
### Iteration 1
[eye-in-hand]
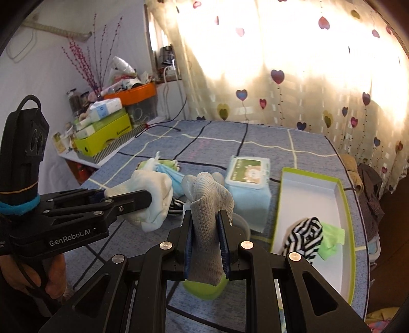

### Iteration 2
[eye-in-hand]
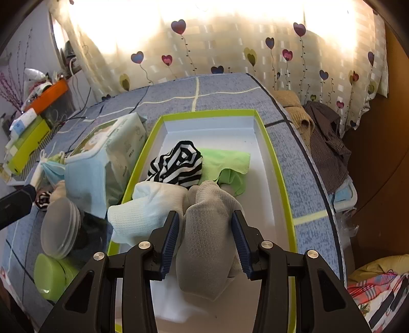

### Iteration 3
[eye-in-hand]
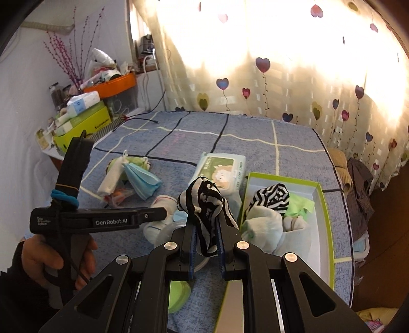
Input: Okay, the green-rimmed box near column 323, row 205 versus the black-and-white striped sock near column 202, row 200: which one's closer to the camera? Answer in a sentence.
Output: I'd say the black-and-white striped sock.
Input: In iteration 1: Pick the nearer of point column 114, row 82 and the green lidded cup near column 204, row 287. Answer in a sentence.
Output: The green lidded cup near column 204, row 287 is closer.
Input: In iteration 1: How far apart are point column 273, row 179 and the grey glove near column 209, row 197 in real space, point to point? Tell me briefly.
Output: Around 0.283 m, point to point.
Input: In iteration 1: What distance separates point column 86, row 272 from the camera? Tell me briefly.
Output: Somewhere near 0.192 m.
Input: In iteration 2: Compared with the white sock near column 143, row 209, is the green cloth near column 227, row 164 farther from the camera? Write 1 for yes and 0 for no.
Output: 1
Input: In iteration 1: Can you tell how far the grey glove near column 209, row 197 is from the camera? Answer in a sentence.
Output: The camera is 0.106 m from the grey glove near column 209, row 197.
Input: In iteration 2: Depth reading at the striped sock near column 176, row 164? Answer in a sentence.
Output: The camera is 0.162 m from the striped sock near column 176, row 164.
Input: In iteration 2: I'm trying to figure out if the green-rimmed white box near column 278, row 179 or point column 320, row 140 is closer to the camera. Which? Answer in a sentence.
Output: It looks like the green-rimmed white box near column 278, row 179 is nearer.
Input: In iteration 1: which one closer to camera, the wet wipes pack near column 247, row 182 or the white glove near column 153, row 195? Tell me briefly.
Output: the white glove
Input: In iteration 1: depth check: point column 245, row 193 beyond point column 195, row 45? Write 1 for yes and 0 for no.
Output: 0
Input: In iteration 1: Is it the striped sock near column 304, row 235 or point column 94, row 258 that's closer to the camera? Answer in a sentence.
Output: The striped sock near column 304, row 235 is in front.
